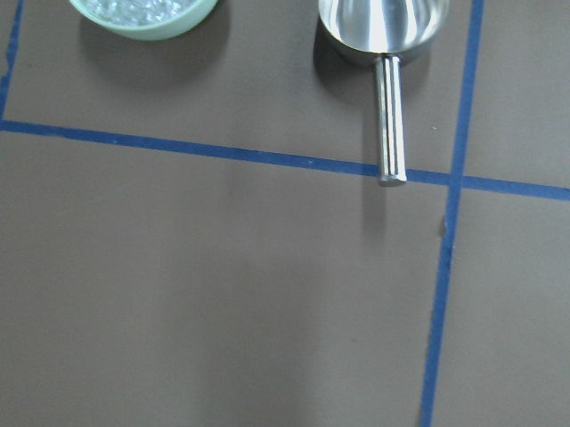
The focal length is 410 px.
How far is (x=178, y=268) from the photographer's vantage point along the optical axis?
13.53 inches

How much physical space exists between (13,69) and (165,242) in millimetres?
212

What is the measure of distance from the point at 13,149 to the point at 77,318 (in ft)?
0.523

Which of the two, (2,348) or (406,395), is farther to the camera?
(2,348)

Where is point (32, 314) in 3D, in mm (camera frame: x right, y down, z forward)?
(-216, 87, 350)

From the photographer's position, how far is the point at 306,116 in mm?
346

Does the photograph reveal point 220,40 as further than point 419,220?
Yes

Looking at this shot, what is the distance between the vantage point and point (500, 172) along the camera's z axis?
0.332 m

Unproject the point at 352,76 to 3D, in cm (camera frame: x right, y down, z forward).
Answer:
(5.5, -11.4, 34.6)

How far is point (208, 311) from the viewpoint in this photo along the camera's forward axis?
339 mm

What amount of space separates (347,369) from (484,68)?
26.9 centimetres

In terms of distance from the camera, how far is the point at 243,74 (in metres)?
0.353

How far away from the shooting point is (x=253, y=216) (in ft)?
1.124

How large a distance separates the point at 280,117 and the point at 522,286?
23.6 centimetres

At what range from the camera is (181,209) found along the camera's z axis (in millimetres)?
347

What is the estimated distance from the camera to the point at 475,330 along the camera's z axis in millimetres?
323

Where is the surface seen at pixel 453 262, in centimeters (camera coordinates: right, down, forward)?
(13.4, 4.1, 32.8)

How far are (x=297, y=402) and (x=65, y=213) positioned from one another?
0.251m

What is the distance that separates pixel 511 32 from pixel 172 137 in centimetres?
29.7

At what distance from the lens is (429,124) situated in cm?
33.8

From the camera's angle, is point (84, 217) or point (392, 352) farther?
point (84, 217)
